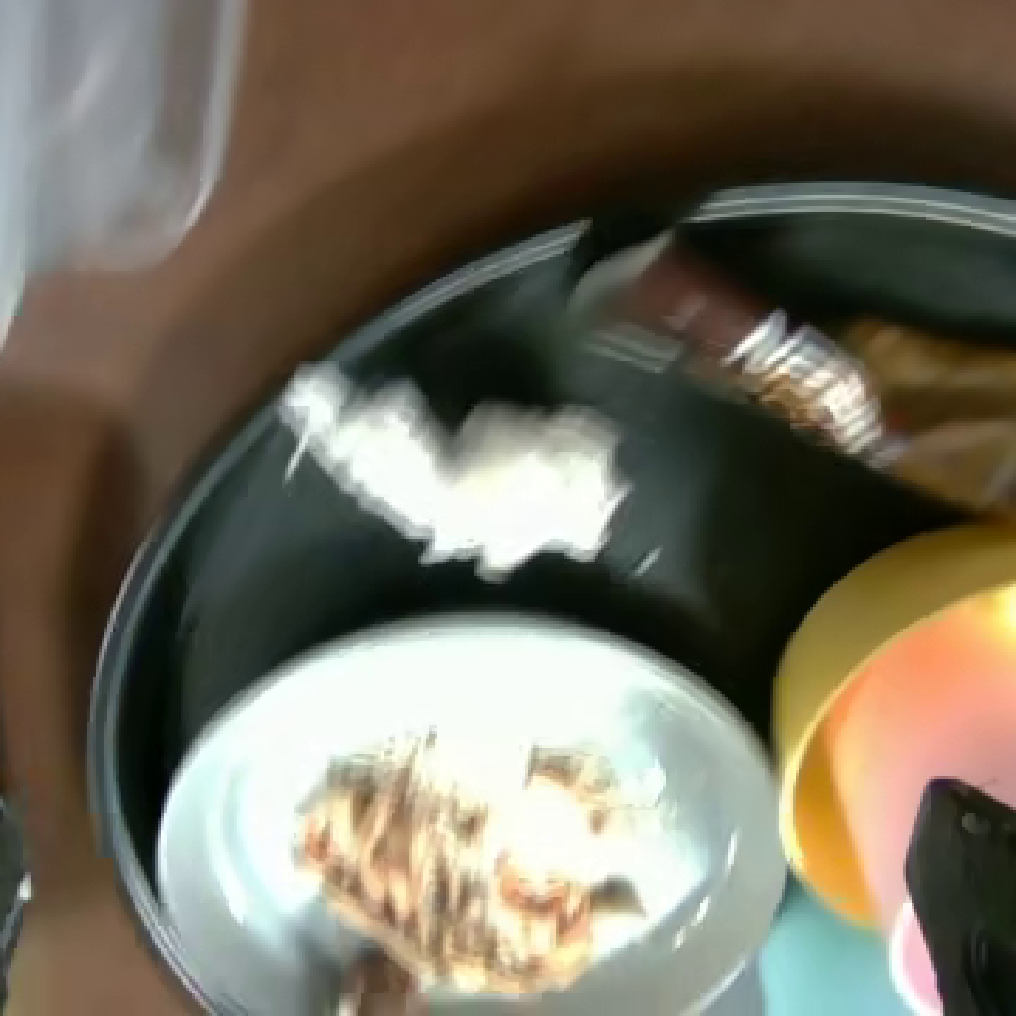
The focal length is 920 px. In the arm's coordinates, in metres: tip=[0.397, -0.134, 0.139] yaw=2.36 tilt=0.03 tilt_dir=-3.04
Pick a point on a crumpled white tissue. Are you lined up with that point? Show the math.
Crumpled white tissue: at (475, 484)
Spot straight below the gripper: (464, 417)
Gap right in the image ≈ 0.002 m
Gap up in the image ≈ -0.009 m
Image right, in the arm's axes = (cos(yaw), sin(yaw)) = (cos(2.36), sin(2.36)) = (-0.710, 0.704)
Image up, in the arm's axes = (-sin(yaw), cos(yaw)) = (-0.704, -0.710)
Move = gap right * image right + gap up * image up = 0.002 * (-0.710, 0.704) + (-0.009) * (-0.704, -0.710) = (0.005, 0.008) m
New position = tip + move = (0.397, -0.134) + (0.005, 0.008) = (0.402, -0.126) m
Length of the move = sqrt(0.005^2 + 0.008^2) = 0.009 m
Lined up (within 0.02 m)? 0.009 < 0.02, so yes
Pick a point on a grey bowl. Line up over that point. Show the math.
Grey bowl: at (475, 831)
Spot straight below the gripper: (464, 417)
Gap right in the image ≈ 0.004 m
Gap up in the image ≈ -0.131 m
Image right, in the arm's axes = (cos(yaw), sin(yaw)) = (cos(2.36), sin(2.36)) = (-0.710, 0.704)
Image up, in the arm's axes = (-sin(yaw), cos(yaw)) = (-0.704, -0.710)
Move = gap right * image right + gap up * image up = 0.004 * (-0.710, 0.704) + (-0.131) * (-0.704, -0.710) = (0.089, 0.096) m
New position = tip + move = (0.397, -0.134) + (0.089, 0.096) = (0.486, -0.038) m
Length of the move = sqrt(0.089^2 + 0.096^2) = 0.131 m
Lined up already (within 0.02 m)? 0.131 >= 0.02, so no
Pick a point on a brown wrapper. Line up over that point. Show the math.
Brown wrapper: at (986, 410)
Spot straight below the gripper: (464, 417)
Gap right in the image ≈ 0.119 m
Gap up in the image ≈ 0.005 m
Image right, in the arm's axes = (cos(yaw), sin(yaw)) = (cos(2.36), sin(2.36)) = (-0.710, 0.704)
Image up, in the arm's axes = (-sin(yaw), cos(yaw)) = (-0.704, -0.710)
Move = gap right * image right + gap up * image up = 0.119 * (-0.710, 0.704) + 0.005 * (-0.704, -0.710) = (-0.088, 0.080) m
New position = tip + move = (0.397, -0.134) + (-0.088, 0.080) = (0.309, -0.054) m
Length of the move = sqrt((-0.088)^2 + 0.080^2) = 0.119 m
Lined up already (within 0.02 m)? 0.119 >= 0.02, so no
